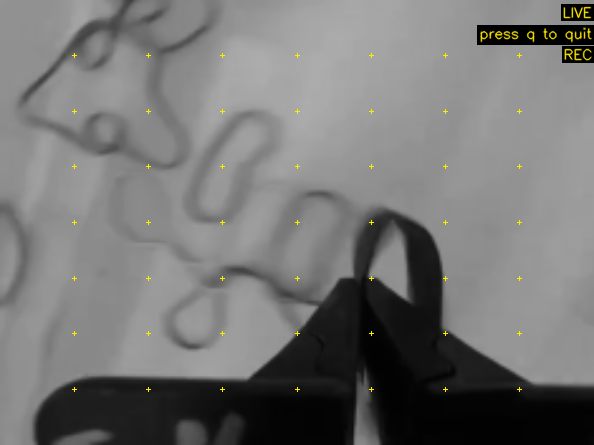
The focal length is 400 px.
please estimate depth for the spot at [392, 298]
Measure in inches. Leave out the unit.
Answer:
3.6
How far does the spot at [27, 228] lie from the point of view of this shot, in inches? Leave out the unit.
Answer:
10.0
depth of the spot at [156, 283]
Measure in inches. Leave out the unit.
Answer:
9.8
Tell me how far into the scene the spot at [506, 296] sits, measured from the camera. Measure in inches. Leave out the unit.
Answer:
8.7
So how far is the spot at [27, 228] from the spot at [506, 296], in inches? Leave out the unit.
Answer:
11.5
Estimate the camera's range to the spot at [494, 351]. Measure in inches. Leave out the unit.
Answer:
8.9
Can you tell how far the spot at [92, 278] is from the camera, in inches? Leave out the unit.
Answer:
10.0
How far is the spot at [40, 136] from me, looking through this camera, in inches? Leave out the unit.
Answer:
9.6
